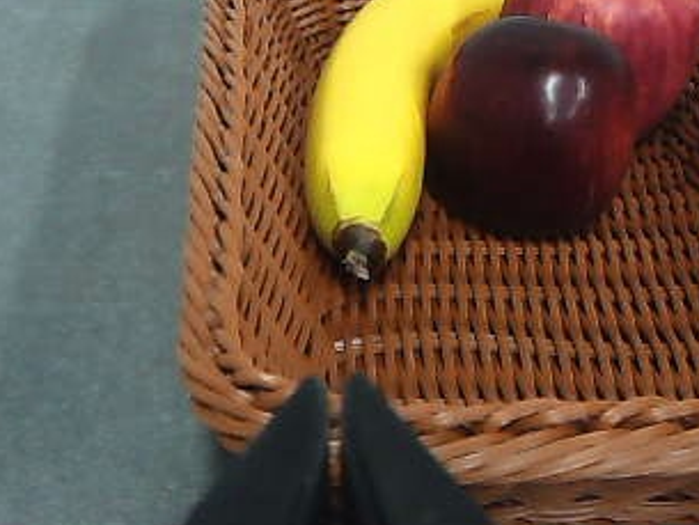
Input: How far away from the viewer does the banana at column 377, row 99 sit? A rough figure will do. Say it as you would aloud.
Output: Thirty-two centimetres
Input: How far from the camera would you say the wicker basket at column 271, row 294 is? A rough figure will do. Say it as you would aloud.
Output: Twenty-five centimetres
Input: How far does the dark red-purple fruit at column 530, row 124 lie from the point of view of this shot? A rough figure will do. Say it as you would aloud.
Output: Thirty centimetres
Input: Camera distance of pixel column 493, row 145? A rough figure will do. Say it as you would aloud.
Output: Thirty-one centimetres
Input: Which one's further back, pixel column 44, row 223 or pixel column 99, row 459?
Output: Pixel column 44, row 223
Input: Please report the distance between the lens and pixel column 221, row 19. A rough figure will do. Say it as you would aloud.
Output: Thirty-three centimetres
